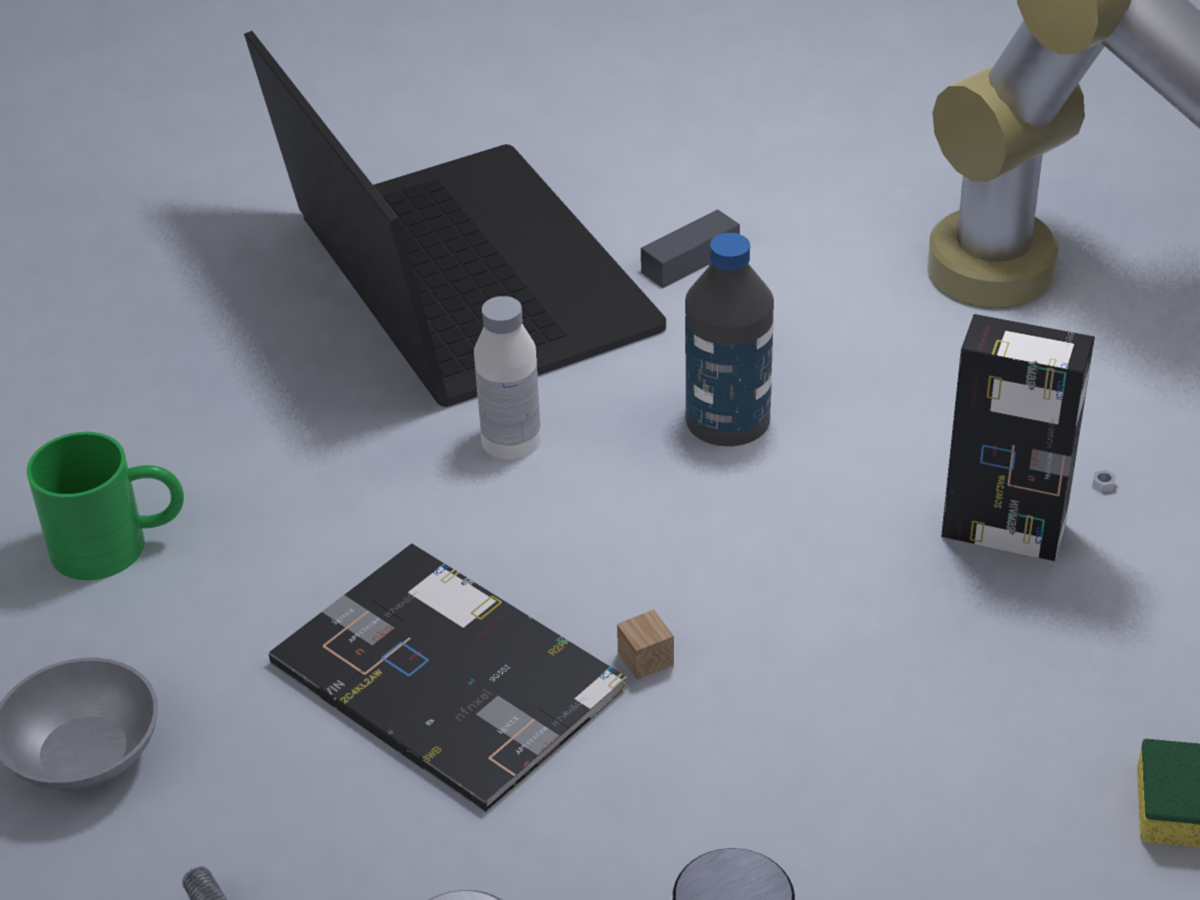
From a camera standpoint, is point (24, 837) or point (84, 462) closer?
point (24, 837)

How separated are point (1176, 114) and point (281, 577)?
986 millimetres

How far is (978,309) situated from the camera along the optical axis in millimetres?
1843

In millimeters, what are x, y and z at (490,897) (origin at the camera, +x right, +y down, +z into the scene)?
(-64, 261, 1266)

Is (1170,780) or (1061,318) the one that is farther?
(1061,318)

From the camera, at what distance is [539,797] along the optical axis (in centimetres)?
146.1

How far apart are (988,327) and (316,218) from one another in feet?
2.138

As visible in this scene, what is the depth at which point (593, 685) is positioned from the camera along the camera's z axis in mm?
1520

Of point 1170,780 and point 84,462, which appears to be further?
point 84,462

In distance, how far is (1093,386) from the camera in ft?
5.786

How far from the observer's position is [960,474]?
1590 millimetres

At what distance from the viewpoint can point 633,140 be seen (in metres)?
2.051

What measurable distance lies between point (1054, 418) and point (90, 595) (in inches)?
28.19

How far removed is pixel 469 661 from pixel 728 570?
0.212 metres

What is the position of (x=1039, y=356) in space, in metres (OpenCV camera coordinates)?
(0.305, -0.065, 1.507)

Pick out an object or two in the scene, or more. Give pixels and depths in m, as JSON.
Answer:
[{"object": "bottle", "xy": [507, 382], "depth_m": 1.665}, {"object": "laptop", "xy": [455, 249], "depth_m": 1.907}]

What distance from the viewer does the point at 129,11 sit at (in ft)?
7.408

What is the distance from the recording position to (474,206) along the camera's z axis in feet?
6.421
